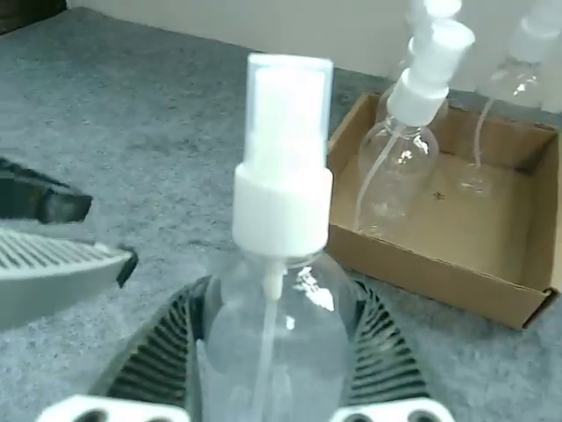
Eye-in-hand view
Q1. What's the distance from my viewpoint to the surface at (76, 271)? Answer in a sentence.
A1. The estimated depth of the surface at (76, 271) from the camera is 7.2 in.

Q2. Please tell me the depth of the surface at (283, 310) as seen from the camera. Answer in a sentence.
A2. The depth of the surface at (283, 310) is 3.9 in.

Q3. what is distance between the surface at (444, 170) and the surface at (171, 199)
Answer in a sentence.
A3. The surface at (444, 170) and the surface at (171, 199) sit about 8.6 in from each other.

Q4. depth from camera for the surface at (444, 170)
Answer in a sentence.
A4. Looking through the camera, the surface at (444, 170) is about 12.7 in away.

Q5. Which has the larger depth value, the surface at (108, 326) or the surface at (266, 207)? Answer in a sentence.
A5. Of the surface at (108, 326) and the surface at (266, 207), the camera is farther from the surface at (108, 326).

